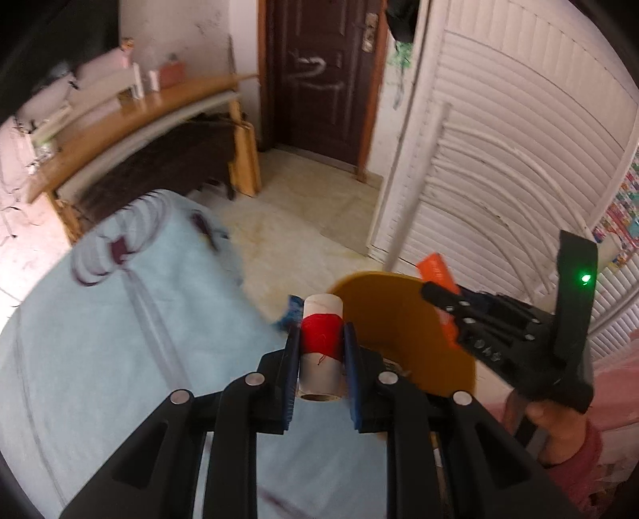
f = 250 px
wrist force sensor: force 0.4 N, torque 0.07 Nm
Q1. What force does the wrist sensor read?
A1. 0.4 N

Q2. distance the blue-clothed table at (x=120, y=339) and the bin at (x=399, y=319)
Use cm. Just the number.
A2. 39.2

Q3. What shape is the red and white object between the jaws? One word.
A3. Cylinder

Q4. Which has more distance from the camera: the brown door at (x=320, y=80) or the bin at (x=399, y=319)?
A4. brown door

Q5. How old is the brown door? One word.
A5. Unknown

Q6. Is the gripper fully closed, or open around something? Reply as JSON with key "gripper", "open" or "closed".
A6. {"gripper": "open"}

